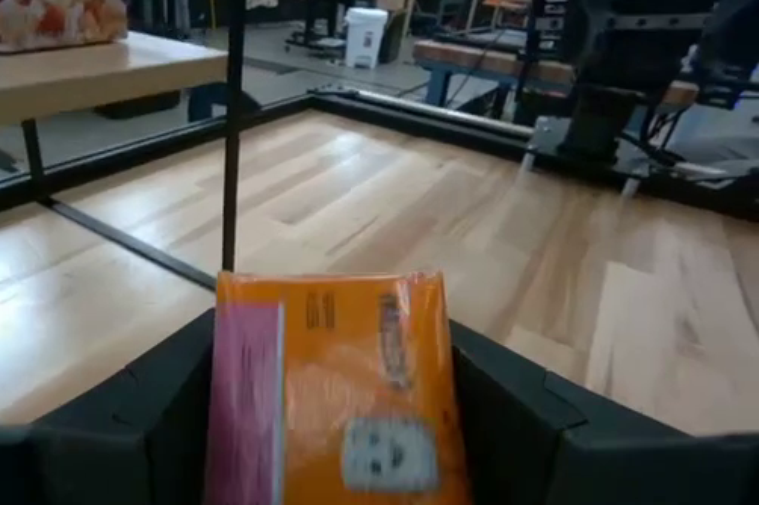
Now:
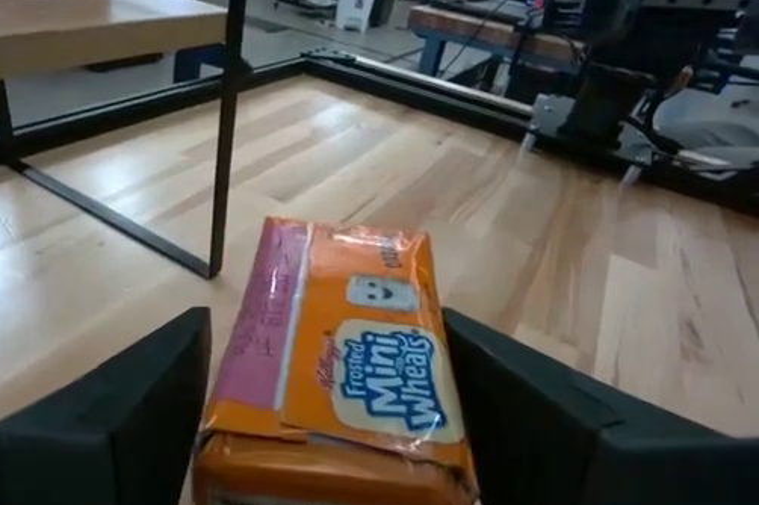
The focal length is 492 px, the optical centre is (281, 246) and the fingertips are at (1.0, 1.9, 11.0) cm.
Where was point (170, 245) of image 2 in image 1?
[186, 266]
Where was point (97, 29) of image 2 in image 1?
[115, 74]
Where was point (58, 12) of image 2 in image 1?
[84, 63]
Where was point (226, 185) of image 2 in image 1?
[233, 210]
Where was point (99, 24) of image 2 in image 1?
[117, 71]
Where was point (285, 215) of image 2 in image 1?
[292, 236]
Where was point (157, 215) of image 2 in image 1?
[175, 240]
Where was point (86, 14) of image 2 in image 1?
[107, 63]
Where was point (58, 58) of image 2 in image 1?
[81, 101]
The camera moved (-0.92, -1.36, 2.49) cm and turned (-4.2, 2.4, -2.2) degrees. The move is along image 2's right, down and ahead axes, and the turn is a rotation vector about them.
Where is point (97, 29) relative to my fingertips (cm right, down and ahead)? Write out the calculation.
Same point in image 1: (115, 74)
Lens distortion: small
Corrected for the turn = (115, 74) rotated by (4.2, -2.4, 2.2) degrees = (94, 22)
Disparity in y = 22 − 29 = -7 px, too small to triangulate
Depth ≈ 15.6 cm
Right of the camera = (x − centre x) × depth / focal length = (97 − 281) × 15.6 / 492 = -5.8 cm
Down from the camera = (y − centre y) × depth / focal length = (29 − 246) × 15.6 / 492 = -6.9 cm
Offset = (right, down, depth) − fingertips = (-5.8, -6.9, 15.6) − (1.0, 1.9, 11.0) = (-6.8, -8.8, 4.6) cm
Would the fingertips close on that exact spot? no
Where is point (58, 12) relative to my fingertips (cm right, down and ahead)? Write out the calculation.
Same point in image 1: (84, 63)
Lens distortion: small
Corrected for the turn = (84, 63) rotated by (4.2, -2.4, 2.2) degrees = (61, 9)
Disparity in x = 61 − 58 = 3 px, too small to triangulate
Depth ≈ 16.2 cm
Right of the camera = (x − centre x) × depth / focal length = (58 − 281) × 16.2 / 492 = -7.3 cm
Down from the camera = (y − centre y) × depth / focal length = (12 − 246) × 16.2 / 492 = -7.7 cm
Offset = (right, down, depth) − fingertips = (-7.3, -7.7, 16.2) − (1.0, 1.9, 11.0) = (-8.3, -9.6, 5.2) cm
Would the fingertips close on that exact spot? no
